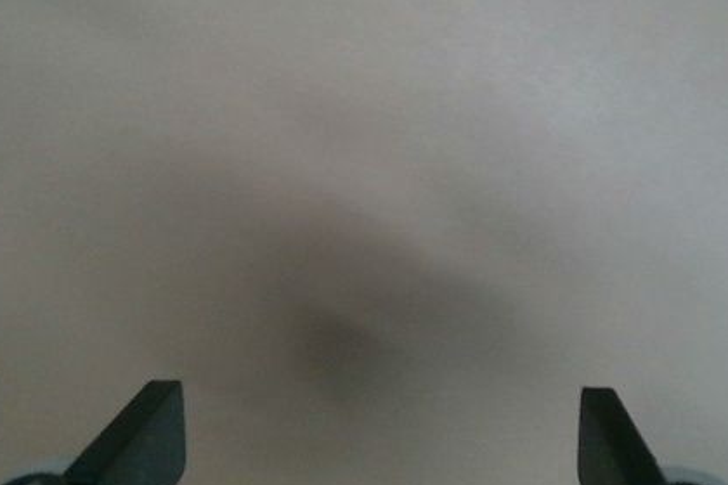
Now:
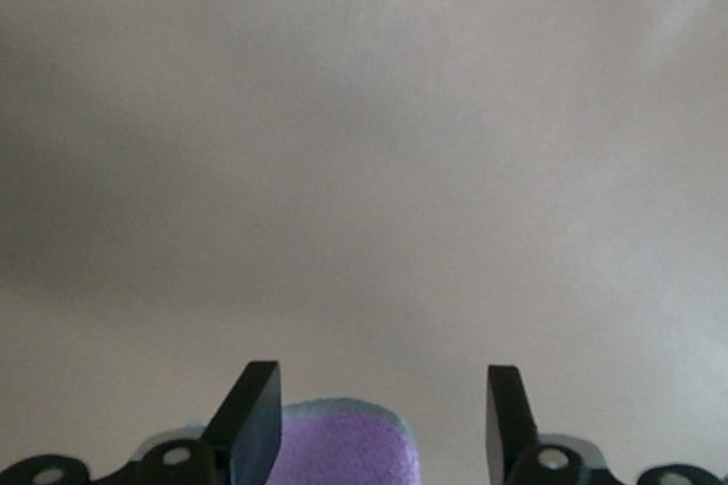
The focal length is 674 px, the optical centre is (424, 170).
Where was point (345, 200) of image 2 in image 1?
[590, 219]
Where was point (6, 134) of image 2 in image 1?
[300, 187]
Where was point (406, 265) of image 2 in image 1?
[664, 287]
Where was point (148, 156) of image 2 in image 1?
[410, 194]
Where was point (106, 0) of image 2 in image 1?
[364, 59]
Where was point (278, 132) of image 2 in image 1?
[517, 157]
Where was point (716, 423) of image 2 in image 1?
out of view
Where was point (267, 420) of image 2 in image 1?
on the gripper
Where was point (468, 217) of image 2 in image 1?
[719, 226]
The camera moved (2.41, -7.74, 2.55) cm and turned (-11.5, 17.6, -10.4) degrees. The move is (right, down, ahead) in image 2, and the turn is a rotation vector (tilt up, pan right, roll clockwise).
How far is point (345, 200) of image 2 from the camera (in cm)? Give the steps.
In image 1: (590, 219)
Lens distortion: small
With the camera's turn undone = (590, 219) rotated by (11.5, -17.6, 10.4) degrees = (381, 93)
Shift in y = 93 - 200 = -107 px
Pixels from centre = 93 - 170 = -77 px
Depth = (focal length × move down - pixels from centre × move ahead) / shift = (674 × (-7.74) - (-77) × 2.55) / (-107) = (-5216.76 - (-196.35)) / (-107) = -5020.41 / (-107) = 46.9 cm
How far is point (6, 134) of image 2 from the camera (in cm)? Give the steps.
In image 1: (300, 187)
Lens distortion: small
With the camera's turn undone = (300, 187) rotated by (11.5, -17.6, 10.4) degrees = (73, -3)
Shift in y = -3 - 134 = -137 px
Pixels from centre = -3 - 170 = -173 px
Depth = (focal length × move down - pixels from centre × move ahead) / shift = (674 × (-7.74) - (-173) × 2.55) / (-137) = (-5216.76 - (-441.15)) / (-137) = -4775.61 / (-137) = 34.9 cm
